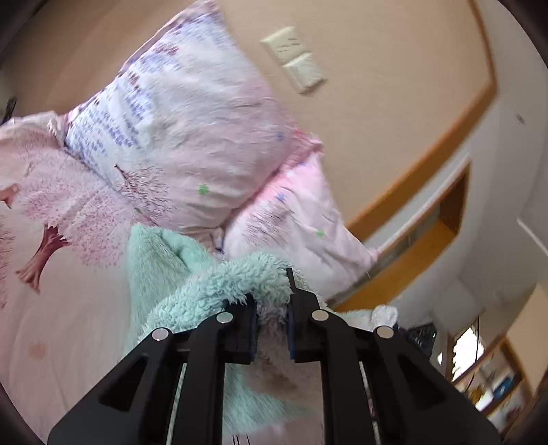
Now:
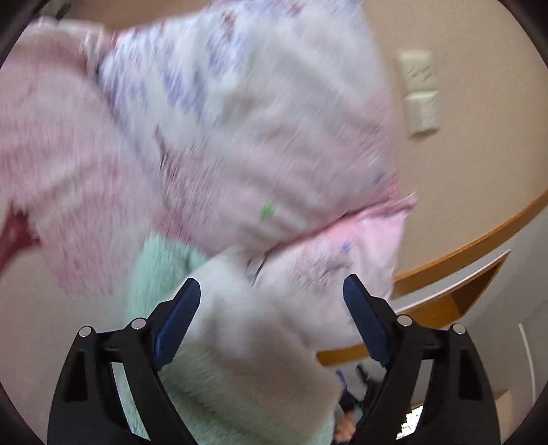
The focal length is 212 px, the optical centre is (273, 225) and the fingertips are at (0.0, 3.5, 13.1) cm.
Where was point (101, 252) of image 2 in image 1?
[104, 242]
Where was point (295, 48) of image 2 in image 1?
[180, 77]
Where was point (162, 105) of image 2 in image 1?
[114, 148]
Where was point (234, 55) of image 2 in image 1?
[144, 99]
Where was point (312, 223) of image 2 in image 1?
[245, 188]
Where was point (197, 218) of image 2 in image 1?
[159, 210]
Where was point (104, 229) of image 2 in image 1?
[103, 230]
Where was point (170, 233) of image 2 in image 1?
[145, 224]
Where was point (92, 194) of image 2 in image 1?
[90, 212]
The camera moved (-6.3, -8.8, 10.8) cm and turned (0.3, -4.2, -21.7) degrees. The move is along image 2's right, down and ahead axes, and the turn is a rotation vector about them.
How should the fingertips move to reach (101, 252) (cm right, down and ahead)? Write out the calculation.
In image 1: (104, 242)
Lens distortion: too large to triangulate
Depth by eye: about 14.4 cm
Right of the camera: about -15.5 cm
Down from the camera: about 2.5 cm
From the fingertips = (right, down, depth) - fingertips = (-15.5, 2.5, 14.4) - (0.0, 3.5, 13.1) = (-15.5, -1.0, 1.3) cm
Would closing now pinch that exact spot? no
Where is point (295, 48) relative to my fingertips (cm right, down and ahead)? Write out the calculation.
In image 1: (180, 77)
Lens distortion: too large to triangulate
Depth by eye: about 18.8 cm
Right of the camera: about 2.7 cm
Down from the camera: about -21.4 cm
From the fingertips = (right, down, depth) - fingertips = (2.7, -21.4, 18.8) - (0.0, 3.5, 13.1) = (2.7, -24.9, 5.7) cm
Would closing now pinch that exact spot? no
